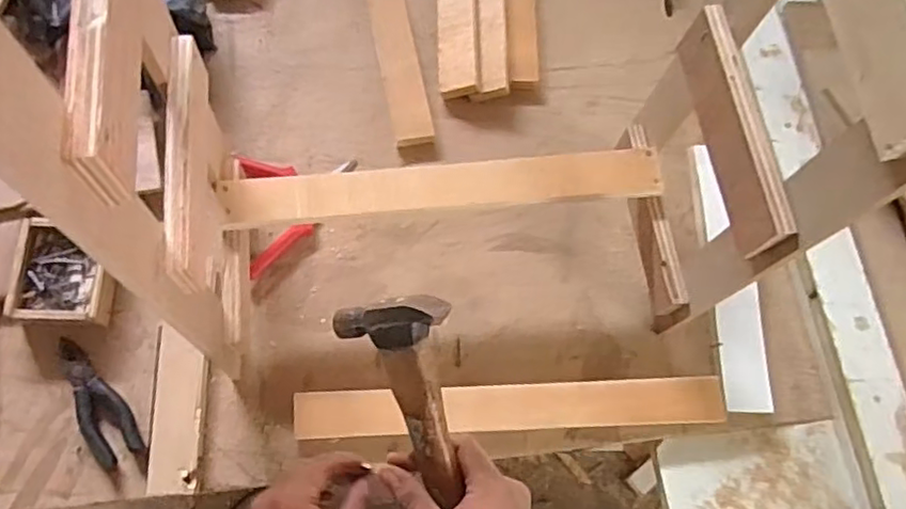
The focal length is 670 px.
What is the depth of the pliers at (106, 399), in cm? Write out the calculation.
Opposite edges: (61, 337), (116, 475)
Real span across the view ≈ 15.0 cm
Apparent span = √((116 − 61)² + (475 − 337)²) = 149 px
Distance = focal length × real span ÷ apparent span = 670 × 15.0 ÷ 149 = 67.4 cm
